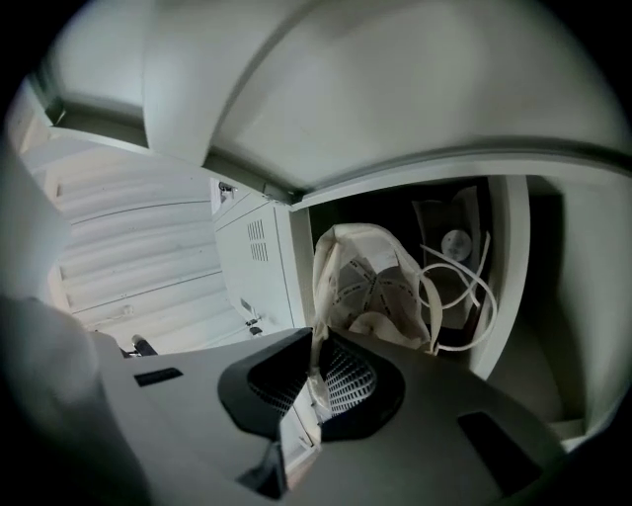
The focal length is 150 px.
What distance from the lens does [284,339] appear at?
8.5 cm

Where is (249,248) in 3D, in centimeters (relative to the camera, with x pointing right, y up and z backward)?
(-12.6, 0.9, -26.3)

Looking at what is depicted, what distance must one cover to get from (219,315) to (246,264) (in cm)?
153.1

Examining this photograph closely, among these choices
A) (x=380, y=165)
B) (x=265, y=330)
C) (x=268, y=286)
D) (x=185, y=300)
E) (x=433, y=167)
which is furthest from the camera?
(x=185, y=300)

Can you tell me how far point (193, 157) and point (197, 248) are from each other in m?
1.56

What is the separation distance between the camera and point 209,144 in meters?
0.07

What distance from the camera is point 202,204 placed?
48.35 inches

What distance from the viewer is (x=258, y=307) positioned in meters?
0.30

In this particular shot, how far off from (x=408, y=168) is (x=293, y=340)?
4.91 inches

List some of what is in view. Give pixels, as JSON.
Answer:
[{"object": "locker", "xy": [509, 295]}, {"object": "cords", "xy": [466, 279]}, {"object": "cap", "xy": [374, 288]}]

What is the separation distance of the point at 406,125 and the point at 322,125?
0.144 feet

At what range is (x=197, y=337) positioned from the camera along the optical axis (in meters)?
1.17

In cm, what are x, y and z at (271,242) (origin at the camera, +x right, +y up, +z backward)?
(-6.4, 1.5, -20.3)

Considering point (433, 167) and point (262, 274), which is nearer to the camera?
point (433, 167)

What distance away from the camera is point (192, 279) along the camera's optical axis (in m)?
1.17

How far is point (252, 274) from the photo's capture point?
27.8 cm

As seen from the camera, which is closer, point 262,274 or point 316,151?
point 316,151

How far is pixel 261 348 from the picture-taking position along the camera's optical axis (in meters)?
0.07
